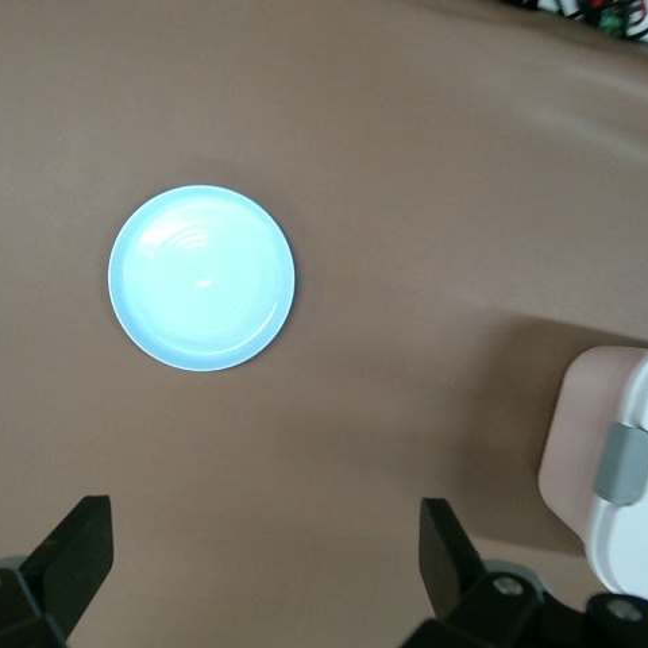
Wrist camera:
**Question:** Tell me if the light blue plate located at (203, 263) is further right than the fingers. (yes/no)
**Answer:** No.

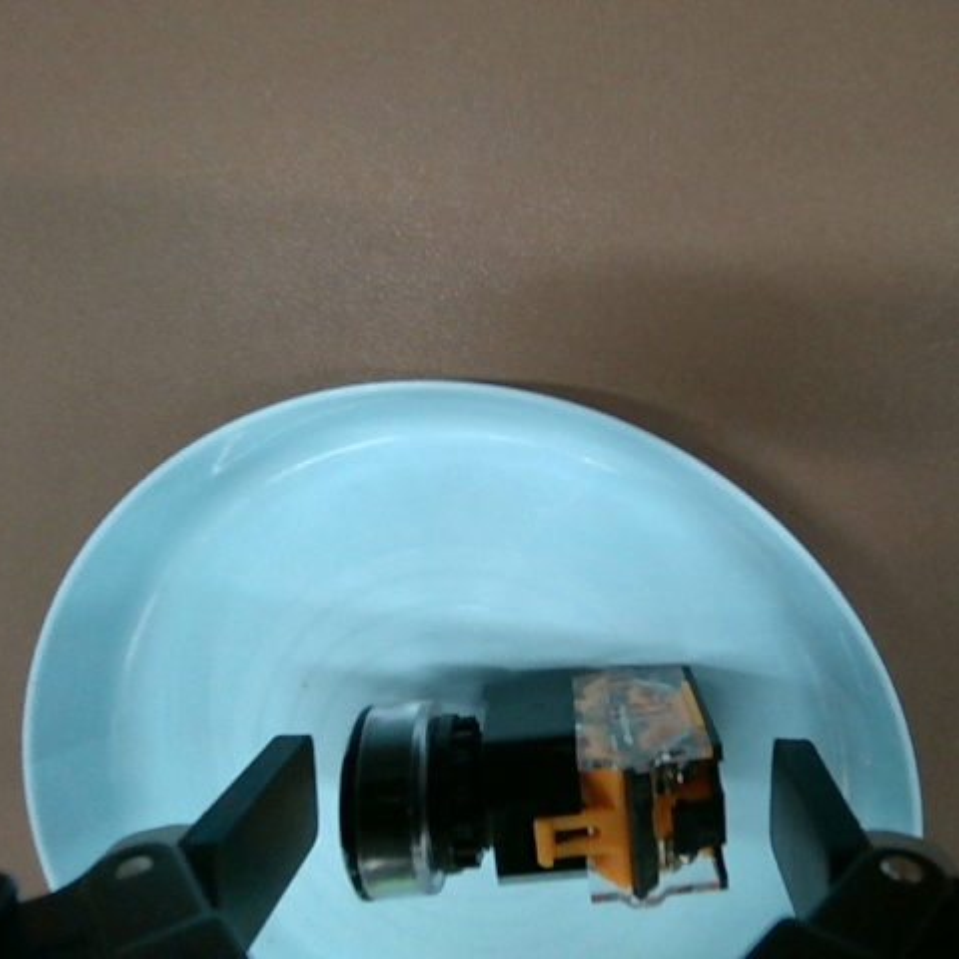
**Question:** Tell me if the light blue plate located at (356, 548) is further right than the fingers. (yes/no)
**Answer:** No.

